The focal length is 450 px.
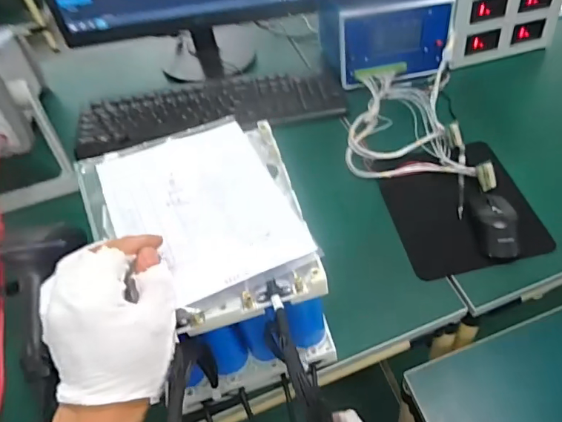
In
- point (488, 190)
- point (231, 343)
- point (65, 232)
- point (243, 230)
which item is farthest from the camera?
point (488, 190)

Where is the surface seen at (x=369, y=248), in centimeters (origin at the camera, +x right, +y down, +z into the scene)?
(12.8, 5.4, 61.5)

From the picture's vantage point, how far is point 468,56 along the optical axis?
0.831 metres

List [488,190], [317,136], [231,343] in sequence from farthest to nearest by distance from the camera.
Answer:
1. [317,136]
2. [488,190]
3. [231,343]

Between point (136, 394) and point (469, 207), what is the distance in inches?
18.31

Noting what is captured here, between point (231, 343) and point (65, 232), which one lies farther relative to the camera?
point (65, 232)

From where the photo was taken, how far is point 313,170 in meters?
0.688

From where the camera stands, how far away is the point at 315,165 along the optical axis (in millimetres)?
691

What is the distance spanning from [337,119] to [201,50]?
0.355 m

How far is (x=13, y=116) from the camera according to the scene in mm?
634

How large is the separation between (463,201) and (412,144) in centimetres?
14.9

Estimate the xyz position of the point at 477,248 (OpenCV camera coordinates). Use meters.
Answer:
(0.264, 0.049, 0.556)

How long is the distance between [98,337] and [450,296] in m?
0.382

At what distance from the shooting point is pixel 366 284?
585 mm

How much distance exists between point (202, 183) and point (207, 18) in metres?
0.536

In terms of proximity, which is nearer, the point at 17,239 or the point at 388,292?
the point at 17,239

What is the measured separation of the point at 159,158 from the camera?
1.640 ft

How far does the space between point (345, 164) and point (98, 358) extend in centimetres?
45.4

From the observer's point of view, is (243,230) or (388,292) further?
(388,292)

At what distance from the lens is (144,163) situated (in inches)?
19.54

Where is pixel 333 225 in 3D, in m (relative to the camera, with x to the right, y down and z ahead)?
(0.081, 0.022, 0.648)

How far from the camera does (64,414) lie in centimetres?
34.6

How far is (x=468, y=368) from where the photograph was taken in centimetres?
51.3
